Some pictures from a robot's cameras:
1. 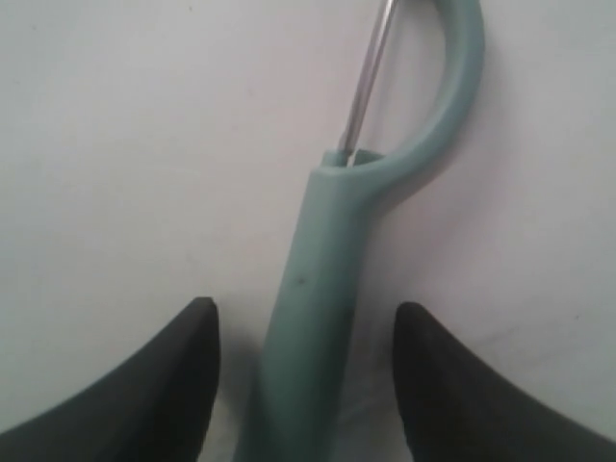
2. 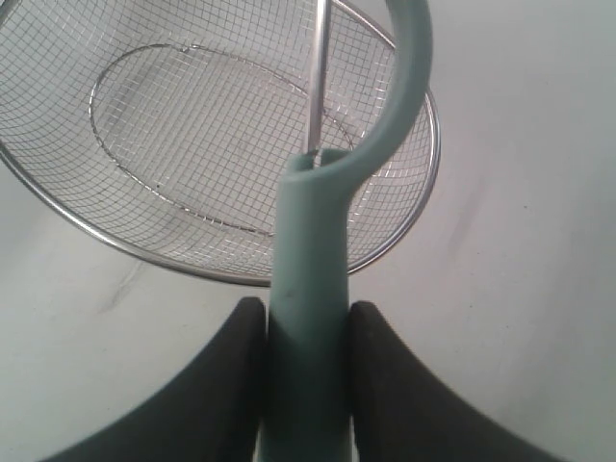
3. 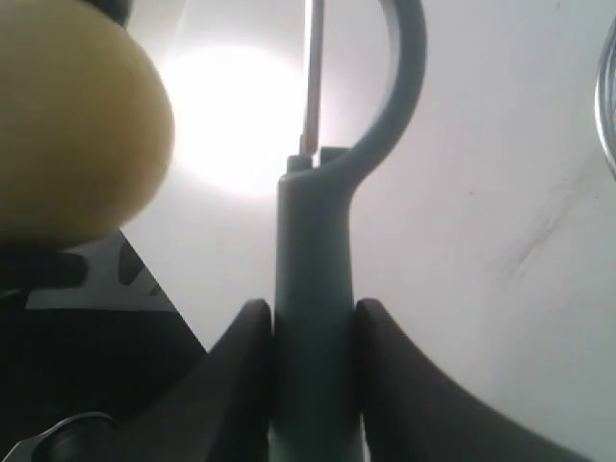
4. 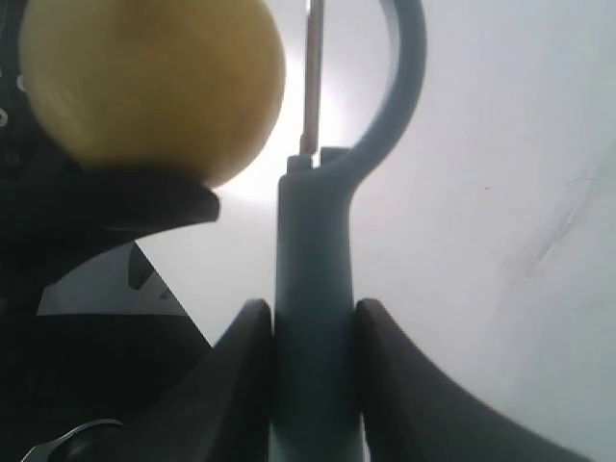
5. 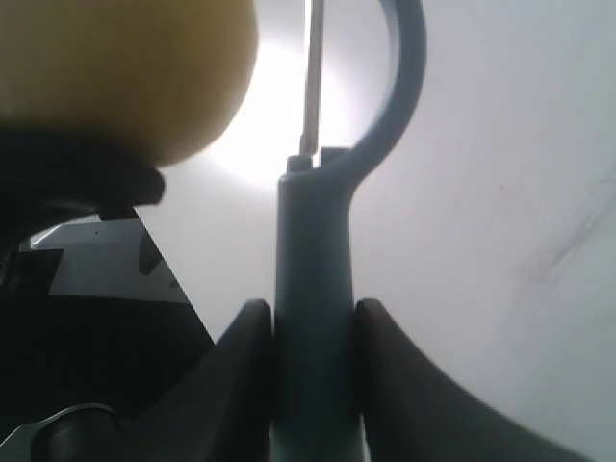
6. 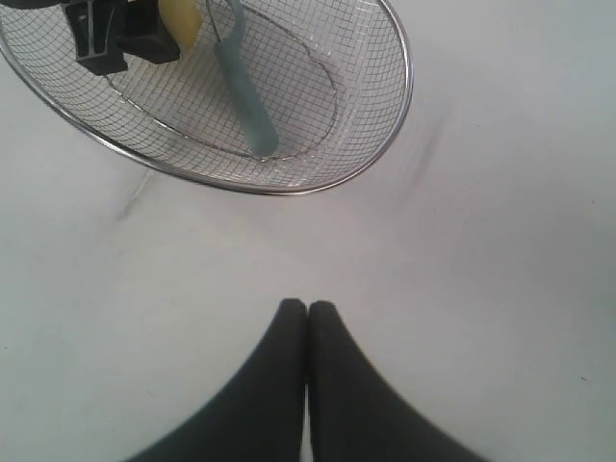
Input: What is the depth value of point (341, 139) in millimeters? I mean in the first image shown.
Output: Depth: 122 millimeters.
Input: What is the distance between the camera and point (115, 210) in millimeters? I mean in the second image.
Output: 334 millimeters, roughly.
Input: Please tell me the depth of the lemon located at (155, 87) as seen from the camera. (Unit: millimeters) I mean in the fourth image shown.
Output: The depth is 93 millimeters.
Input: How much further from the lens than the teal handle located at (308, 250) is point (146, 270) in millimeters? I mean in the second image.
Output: About 229 millimeters further away.
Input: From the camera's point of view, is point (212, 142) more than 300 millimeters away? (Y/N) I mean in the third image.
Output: Y
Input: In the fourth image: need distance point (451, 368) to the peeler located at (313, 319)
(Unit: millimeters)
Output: The distance is about 235 millimeters.
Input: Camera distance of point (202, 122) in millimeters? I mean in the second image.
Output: Looks like 368 millimeters.
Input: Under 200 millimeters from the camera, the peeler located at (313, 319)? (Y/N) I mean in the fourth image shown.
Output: Y
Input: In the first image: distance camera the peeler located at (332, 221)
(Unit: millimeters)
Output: Its depth is about 112 millimeters.
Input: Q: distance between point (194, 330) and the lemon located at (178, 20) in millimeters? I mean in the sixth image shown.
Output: Looks like 224 millimeters.
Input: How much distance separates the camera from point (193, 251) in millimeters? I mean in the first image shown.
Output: Estimated at 124 millimeters.
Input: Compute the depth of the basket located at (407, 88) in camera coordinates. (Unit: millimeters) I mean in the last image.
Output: Depth: 345 millimeters.
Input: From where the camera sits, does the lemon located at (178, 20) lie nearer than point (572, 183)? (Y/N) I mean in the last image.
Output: Y
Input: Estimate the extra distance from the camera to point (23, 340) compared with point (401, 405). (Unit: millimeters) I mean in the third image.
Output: By about 937 millimeters.
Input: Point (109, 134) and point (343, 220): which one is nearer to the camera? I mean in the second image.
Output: Point (343, 220).
